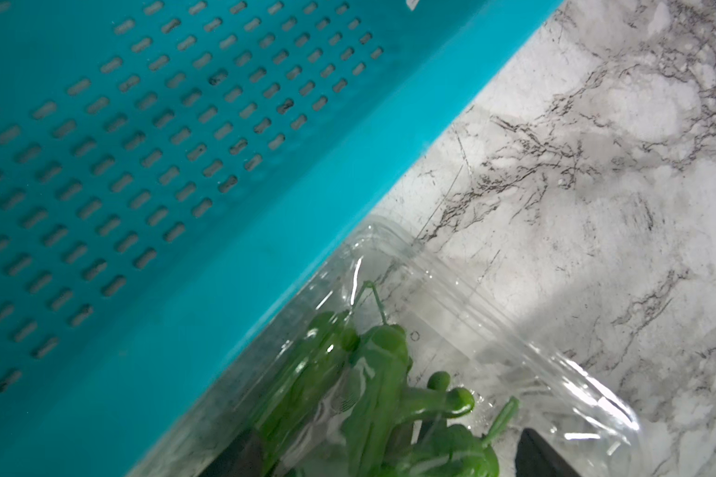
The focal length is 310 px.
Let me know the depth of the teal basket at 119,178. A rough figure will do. 123 millimetres
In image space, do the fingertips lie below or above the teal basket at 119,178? below
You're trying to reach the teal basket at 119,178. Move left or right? left
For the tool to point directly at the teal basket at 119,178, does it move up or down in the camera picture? up
